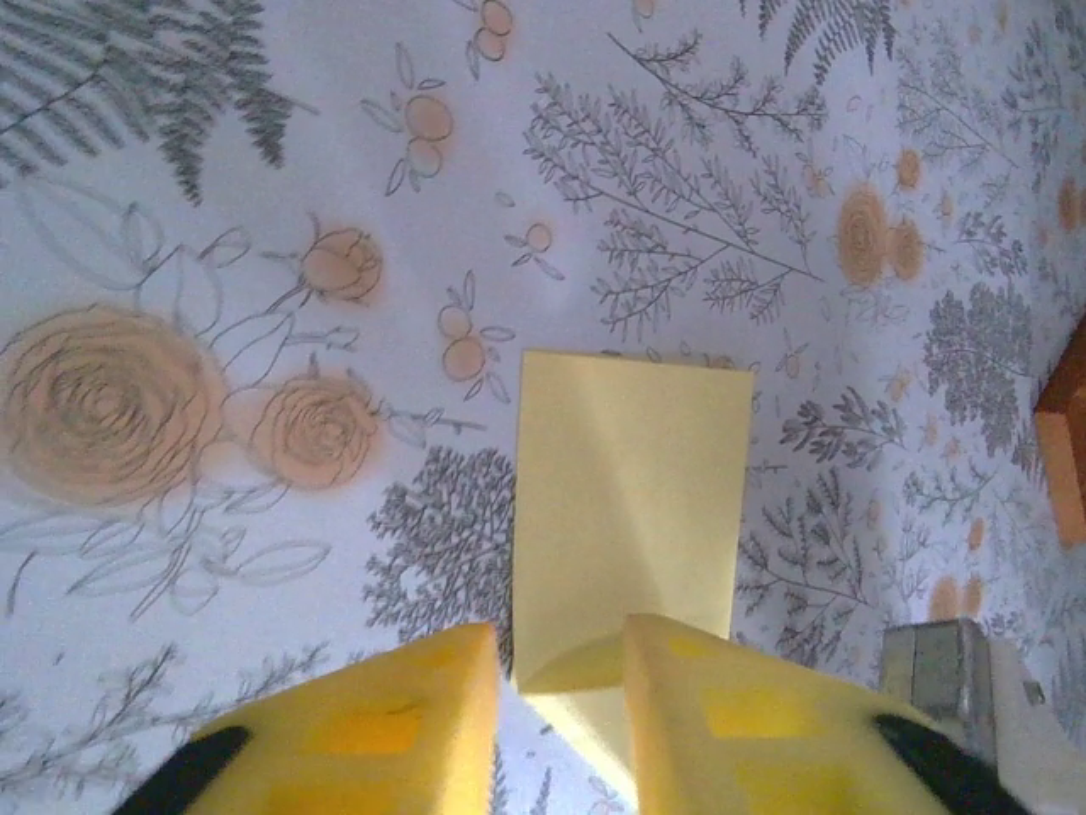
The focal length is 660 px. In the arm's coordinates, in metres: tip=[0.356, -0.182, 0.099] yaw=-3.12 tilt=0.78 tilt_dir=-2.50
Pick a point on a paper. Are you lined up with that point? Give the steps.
Paper: pixel (632, 449)
Where the gripper would land if lowered straight down: (343, 545)
Offset right in the image ≈ 0.096 m
Offset up in the image ≈ 0.017 m
Image right, in the arm's axes = (cos(yaw), sin(yaw)) = (cos(-3.12), sin(-3.12)) = (-1.000, -0.022)
Image up, in the arm's axes = (-sin(yaw), cos(yaw)) = (0.022, -1.000)
Move = offset right × image right + offset up × image up = 0.096 × (-1.000, -0.022) + 0.017 × (0.022, -1.000) = (-0.096, -0.019) m
Goal = tip + move = (0.356, -0.182) + (-0.096, -0.019) = (0.260, -0.201) m
Distance to move = √((-0.096)² + (-0.019)²) = 0.098 m
Lined up (within 0.02 m)? 0.098 ≥ 0.02, so no
